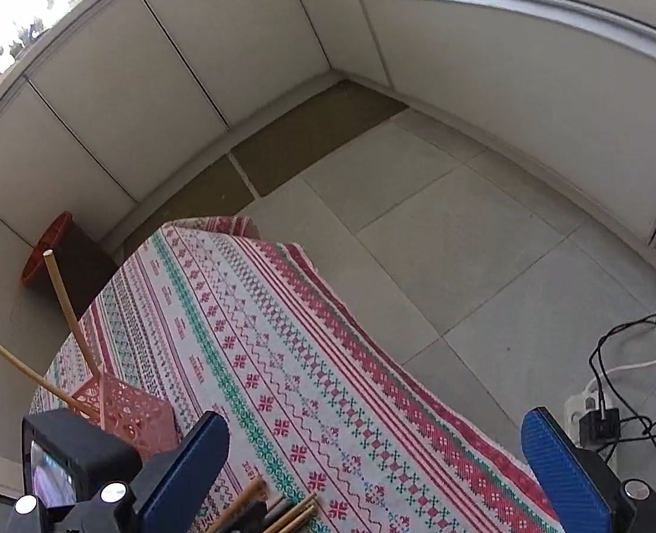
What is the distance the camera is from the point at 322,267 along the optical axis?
750 millimetres

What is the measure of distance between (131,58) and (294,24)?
52.5cm

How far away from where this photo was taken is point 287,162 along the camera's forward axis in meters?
1.045

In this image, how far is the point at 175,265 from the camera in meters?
0.500

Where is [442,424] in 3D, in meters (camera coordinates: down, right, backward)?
(0.123, 0.088, -0.258)

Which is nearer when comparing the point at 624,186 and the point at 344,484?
the point at 344,484

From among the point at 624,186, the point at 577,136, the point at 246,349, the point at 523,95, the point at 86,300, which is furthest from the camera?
the point at 86,300

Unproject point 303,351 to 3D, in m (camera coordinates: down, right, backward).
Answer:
(0.077, -0.024, -0.329)

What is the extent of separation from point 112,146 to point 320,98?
730mm

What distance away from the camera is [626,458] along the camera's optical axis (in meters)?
0.317

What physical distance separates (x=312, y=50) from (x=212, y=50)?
34.0cm

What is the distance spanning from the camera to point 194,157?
118.5cm

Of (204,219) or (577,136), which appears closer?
(577,136)

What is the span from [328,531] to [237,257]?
32.8 cm

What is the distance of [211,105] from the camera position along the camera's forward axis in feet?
3.573

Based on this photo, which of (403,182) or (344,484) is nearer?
(344,484)

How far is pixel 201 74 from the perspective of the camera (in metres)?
1.006

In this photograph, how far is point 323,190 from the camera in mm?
896

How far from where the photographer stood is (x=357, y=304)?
0.662 metres

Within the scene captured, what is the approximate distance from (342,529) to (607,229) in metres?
0.656

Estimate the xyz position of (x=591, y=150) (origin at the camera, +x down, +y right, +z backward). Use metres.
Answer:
(-0.193, 0.386, -0.428)

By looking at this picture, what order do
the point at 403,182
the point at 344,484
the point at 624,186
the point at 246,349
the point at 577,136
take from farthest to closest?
the point at 403,182 > the point at 577,136 > the point at 624,186 > the point at 246,349 > the point at 344,484

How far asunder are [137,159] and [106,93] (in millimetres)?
265
